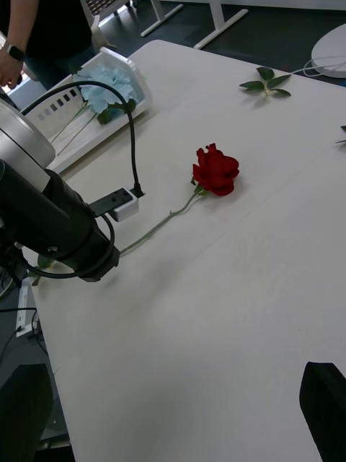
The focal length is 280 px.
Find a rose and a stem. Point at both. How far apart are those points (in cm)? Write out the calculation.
Rose: pixel (216, 172), depth ≈ 47.9 cm
Stem: pixel (171, 215), depth ≈ 52.8 cm
Difference in the image plane ≈ 10.4 cm
Depth difference = 52.8 − 47.9 = 4.9 cm
Distance = √(difference in the image plane² + depth difference²) = √(10.4² + 4.9²) = 11.5 cm
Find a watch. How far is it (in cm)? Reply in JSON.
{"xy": [14, 50], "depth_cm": 99.8}
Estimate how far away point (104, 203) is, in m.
0.40
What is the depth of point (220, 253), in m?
0.44
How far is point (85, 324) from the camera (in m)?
0.47
